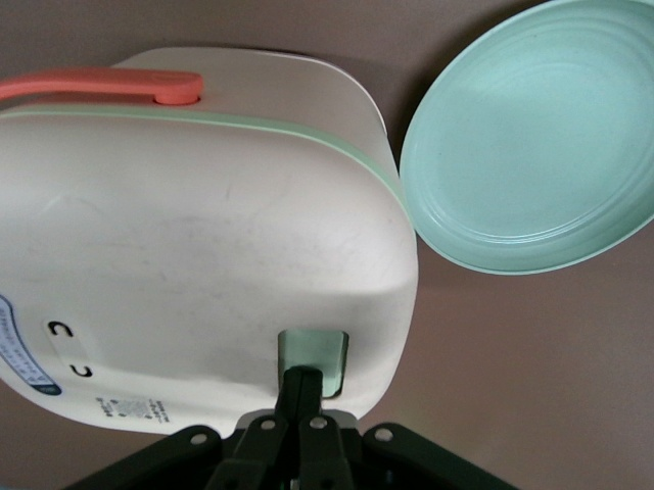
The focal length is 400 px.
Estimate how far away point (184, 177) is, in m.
0.12
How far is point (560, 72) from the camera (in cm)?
25.0
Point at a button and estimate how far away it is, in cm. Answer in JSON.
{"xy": [312, 358], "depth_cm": 14.8}
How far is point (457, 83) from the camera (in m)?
0.25
